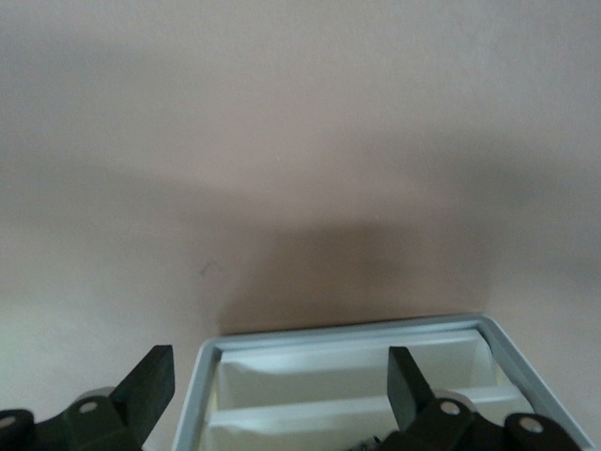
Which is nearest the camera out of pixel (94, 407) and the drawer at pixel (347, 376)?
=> Pixel (94, 407)
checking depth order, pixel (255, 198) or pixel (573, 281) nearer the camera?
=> Pixel (255, 198)
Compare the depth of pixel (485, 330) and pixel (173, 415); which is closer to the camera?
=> Pixel (485, 330)
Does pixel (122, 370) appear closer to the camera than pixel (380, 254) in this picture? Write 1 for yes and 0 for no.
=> 0
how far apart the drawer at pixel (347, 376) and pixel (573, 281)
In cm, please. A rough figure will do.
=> 24 cm
